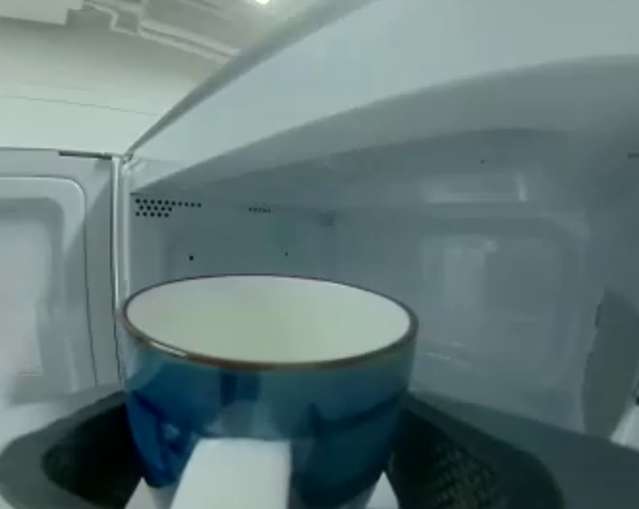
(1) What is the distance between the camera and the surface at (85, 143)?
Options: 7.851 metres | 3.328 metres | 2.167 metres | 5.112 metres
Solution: 2.167 metres
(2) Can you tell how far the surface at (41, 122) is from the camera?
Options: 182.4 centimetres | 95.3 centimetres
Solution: 182.4 centimetres
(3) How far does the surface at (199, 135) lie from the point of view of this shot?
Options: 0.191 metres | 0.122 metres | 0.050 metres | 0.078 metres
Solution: 0.122 metres
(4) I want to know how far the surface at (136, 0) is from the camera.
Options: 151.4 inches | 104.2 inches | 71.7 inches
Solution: 71.7 inches
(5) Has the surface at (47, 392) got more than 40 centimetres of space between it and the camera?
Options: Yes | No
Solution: No
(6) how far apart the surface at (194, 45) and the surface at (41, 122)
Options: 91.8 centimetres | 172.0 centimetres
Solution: 172.0 centimetres
